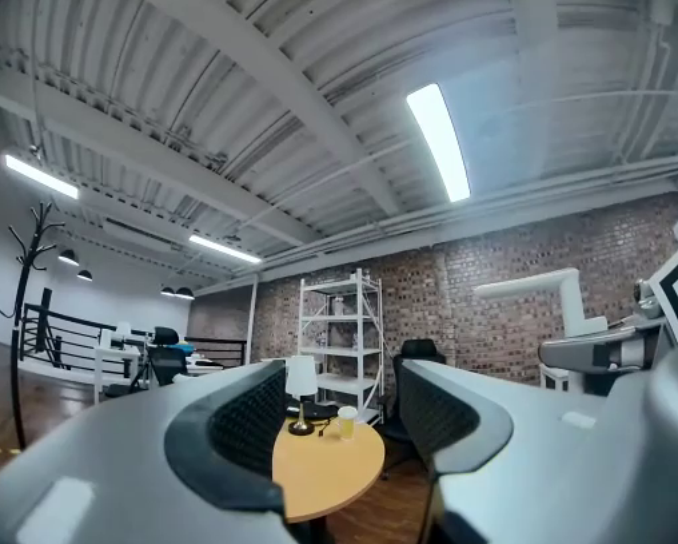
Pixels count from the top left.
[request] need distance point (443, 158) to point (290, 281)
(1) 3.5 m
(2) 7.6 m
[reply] 1
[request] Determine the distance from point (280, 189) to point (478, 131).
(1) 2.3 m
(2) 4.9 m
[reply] 1
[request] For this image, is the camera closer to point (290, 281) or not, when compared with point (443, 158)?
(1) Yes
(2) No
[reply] 2
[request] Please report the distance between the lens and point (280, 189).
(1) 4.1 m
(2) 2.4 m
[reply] 2
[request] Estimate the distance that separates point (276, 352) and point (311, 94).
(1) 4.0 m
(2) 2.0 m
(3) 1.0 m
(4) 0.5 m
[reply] 1
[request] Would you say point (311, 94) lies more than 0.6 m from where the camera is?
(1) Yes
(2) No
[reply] 1
